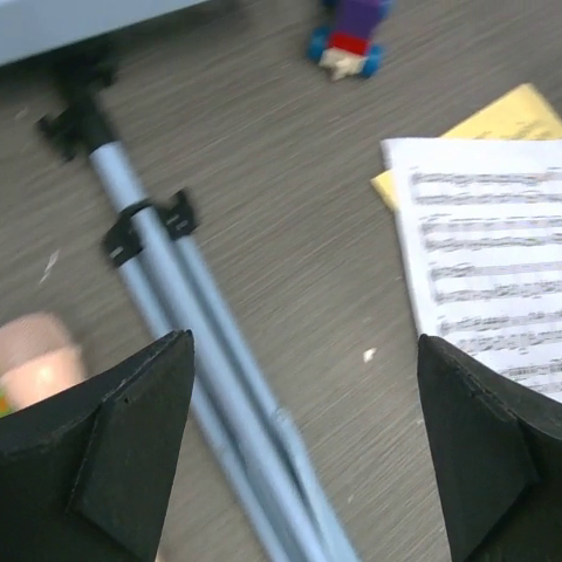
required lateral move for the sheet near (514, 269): Right
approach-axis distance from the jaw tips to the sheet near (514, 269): 207 mm
